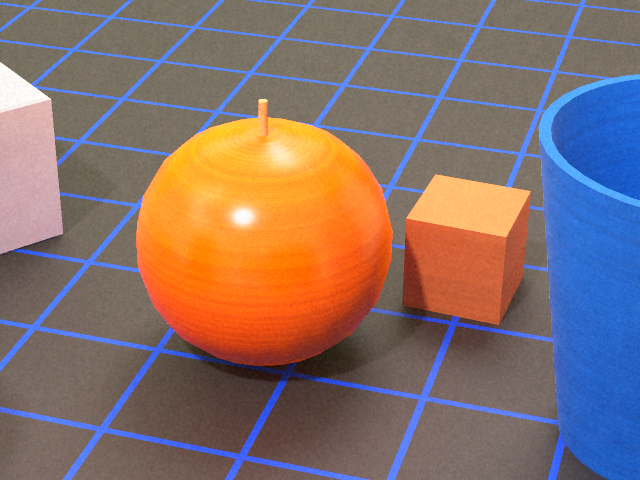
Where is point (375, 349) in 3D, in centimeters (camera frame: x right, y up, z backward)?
(1.6, -3.2, -43.3)

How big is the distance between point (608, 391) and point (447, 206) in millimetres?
99

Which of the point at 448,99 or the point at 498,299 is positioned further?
the point at 448,99

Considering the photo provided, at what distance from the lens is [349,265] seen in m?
0.394

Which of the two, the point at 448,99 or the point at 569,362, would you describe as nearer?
the point at 569,362

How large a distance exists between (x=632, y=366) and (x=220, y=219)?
112mm

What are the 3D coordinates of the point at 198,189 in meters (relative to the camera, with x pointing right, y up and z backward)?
(-0.032, 0.013, -0.392)

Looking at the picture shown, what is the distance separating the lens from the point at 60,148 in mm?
546

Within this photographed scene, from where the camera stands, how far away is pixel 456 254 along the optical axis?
43.9 centimetres

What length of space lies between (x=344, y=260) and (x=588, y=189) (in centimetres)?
8.0

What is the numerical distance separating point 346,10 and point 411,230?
0.829 ft

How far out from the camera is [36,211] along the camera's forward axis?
1.573 ft

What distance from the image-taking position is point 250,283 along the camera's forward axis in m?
0.386

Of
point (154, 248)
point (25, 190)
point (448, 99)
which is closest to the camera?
point (154, 248)

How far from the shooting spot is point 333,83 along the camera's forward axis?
1.968 feet

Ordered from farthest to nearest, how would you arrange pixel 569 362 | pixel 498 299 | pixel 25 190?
pixel 25 190, pixel 498 299, pixel 569 362

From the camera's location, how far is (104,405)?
408 millimetres

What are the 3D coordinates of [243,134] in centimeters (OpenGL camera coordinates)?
(-2.1, 2.9, -40.4)

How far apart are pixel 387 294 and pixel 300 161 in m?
0.080

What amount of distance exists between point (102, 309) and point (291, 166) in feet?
0.302

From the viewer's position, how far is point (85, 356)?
1.407 ft

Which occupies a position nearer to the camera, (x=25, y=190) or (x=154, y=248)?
(x=154, y=248)

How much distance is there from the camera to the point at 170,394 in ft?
1.355
